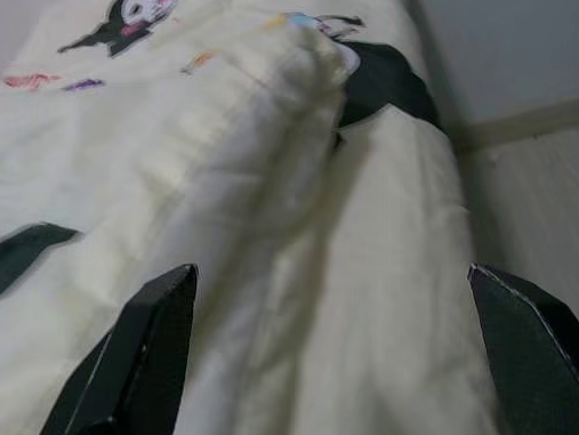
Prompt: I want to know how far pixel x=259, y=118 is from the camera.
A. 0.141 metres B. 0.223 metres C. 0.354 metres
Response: B

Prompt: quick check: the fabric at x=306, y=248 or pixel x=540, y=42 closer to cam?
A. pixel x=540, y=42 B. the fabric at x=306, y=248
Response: B

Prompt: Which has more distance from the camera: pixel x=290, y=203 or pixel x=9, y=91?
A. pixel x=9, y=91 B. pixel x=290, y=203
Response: A

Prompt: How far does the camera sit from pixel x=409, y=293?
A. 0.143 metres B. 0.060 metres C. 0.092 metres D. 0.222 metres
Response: D

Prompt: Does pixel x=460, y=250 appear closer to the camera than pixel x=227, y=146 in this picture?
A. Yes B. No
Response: B

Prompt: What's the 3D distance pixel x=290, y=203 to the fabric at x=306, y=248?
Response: 0.025 metres

